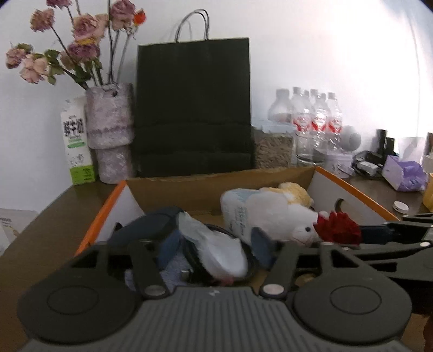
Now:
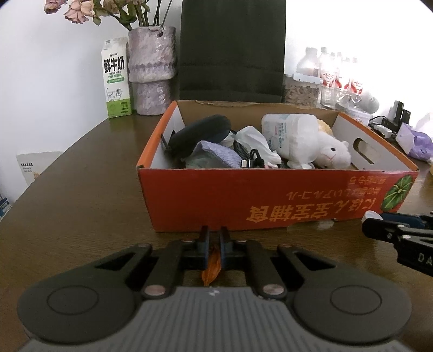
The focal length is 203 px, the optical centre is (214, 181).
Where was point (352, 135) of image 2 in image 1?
[332, 195]
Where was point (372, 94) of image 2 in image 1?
[352, 130]
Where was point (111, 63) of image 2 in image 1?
[70, 126]
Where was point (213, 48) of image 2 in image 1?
[171, 106]
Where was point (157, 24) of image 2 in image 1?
[111, 82]
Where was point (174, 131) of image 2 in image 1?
[119, 224]
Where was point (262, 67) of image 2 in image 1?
[226, 123]
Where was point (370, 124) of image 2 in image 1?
[353, 164]
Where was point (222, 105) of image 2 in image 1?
[176, 181]
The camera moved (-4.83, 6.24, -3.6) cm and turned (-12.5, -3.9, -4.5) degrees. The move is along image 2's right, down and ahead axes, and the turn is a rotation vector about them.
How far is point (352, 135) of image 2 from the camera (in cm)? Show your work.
Same point in image 1: (332, 195)
Lens distortion: too large to triangulate
Depth by eye ≈ 30.4 cm
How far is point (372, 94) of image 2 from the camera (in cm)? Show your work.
Same point in image 1: (352, 130)
Lens distortion: too large to triangulate
Depth by eye ≈ 47.3 cm
